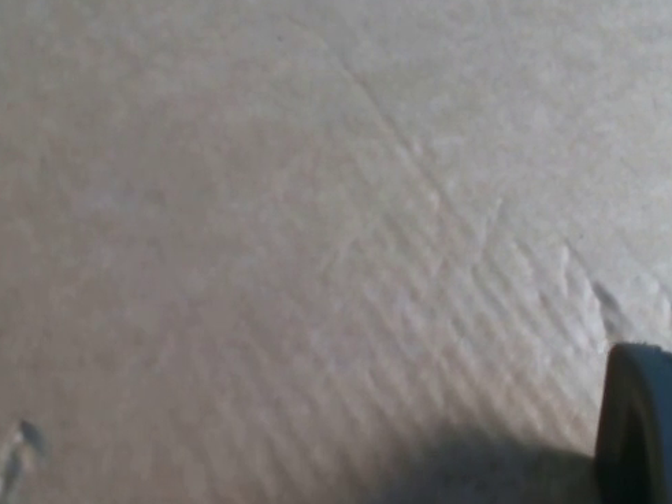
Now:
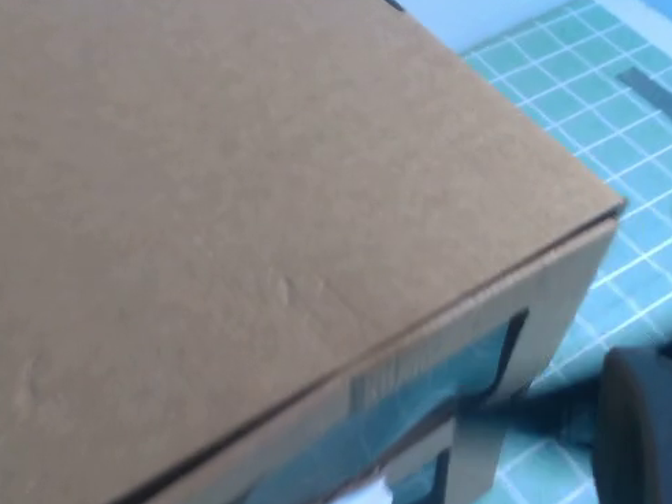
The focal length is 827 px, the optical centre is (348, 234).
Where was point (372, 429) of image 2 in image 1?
out of view
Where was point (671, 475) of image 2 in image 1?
on the gripper
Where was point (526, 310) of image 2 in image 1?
out of view
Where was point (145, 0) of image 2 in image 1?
out of view
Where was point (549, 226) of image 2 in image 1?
out of view
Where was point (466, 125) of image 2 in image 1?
out of view
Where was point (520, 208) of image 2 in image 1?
out of view
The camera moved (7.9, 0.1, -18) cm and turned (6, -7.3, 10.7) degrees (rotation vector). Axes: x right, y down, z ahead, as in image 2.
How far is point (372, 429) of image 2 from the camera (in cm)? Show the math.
In image 1: out of view, so can't triangulate
Estimated depth ≈ 33.9 cm
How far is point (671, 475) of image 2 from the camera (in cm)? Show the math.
In image 1: it moves with the camera, so can't triangulate
Estimated depth ≈ 8.4 cm
